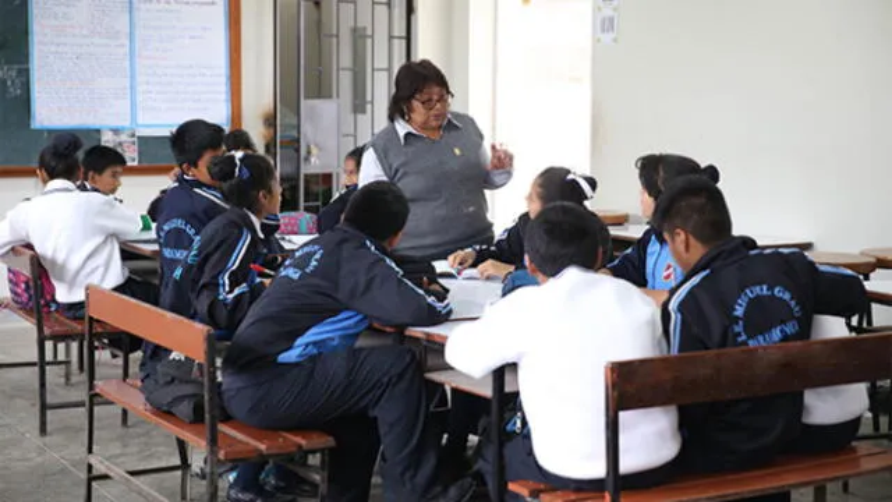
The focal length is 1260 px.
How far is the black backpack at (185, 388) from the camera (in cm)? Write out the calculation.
Endpoints: (145, 377), (229, 419)
Real size ≈ 25.9 cm
Size in pixels = √((229 − 145)² + (419 − 377)²) = 94 px
Distance = focal length × real size / size in pixels = 1260 × 25.9 / 94 = 347.2 cm
